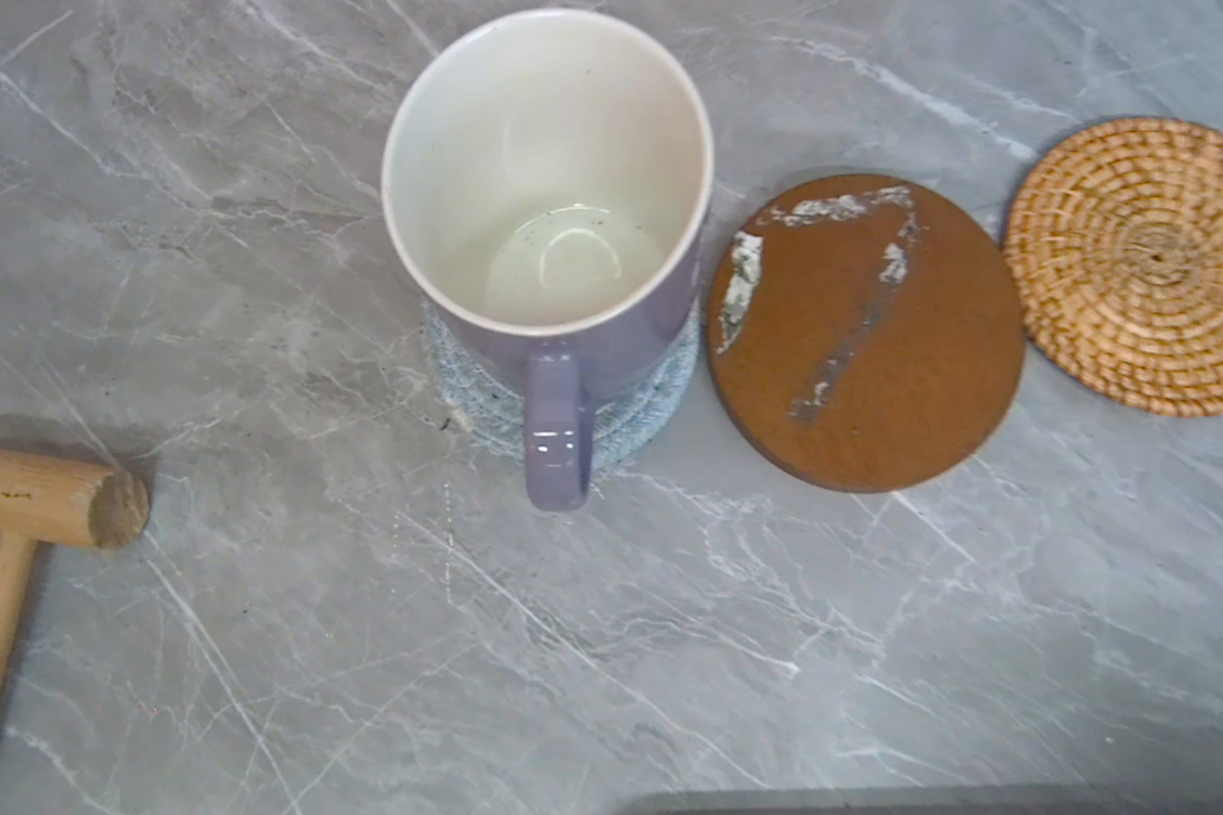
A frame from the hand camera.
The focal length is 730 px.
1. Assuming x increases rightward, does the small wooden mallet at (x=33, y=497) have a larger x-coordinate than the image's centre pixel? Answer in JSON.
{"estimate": "no"}
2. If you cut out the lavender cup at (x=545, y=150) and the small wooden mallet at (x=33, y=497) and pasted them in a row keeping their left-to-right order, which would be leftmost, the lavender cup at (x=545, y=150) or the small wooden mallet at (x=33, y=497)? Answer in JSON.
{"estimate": "the small wooden mallet"}
